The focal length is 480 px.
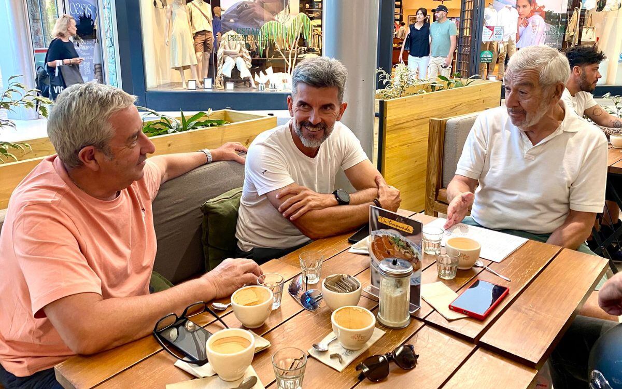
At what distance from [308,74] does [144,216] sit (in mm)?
944

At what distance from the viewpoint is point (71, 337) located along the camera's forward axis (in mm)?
1249

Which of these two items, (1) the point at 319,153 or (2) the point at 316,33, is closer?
(1) the point at 319,153

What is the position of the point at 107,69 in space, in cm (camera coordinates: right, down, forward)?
(-363, -223, 853)

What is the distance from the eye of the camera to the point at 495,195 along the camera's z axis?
8.27ft

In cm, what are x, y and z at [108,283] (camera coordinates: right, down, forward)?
(-67, 29, 158)

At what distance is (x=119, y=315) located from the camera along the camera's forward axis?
1302mm

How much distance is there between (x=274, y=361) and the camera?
1117mm

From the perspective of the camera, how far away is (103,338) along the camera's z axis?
1263 mm

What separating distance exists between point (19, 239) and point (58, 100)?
0.46 meters

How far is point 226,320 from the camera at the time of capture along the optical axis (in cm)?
141

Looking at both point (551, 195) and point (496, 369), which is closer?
point (496, 369)

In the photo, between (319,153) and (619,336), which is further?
(319,153)

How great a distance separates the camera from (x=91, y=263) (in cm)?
147

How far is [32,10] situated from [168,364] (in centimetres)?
885

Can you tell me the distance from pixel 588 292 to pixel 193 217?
1771mm

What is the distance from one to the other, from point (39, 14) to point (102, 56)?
3.80 feet

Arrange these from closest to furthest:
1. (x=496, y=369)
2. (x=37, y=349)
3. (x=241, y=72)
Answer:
(x=496, y=369) → (x=37, y=349) → (x=241, y=72)

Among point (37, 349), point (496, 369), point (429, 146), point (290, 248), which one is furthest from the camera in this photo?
point (429, 146)

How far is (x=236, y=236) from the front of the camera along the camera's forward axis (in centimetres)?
241

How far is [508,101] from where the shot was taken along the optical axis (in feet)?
7.79

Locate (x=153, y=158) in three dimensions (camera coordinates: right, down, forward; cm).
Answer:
(-73, -16, 220)

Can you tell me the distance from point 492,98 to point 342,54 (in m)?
2.82
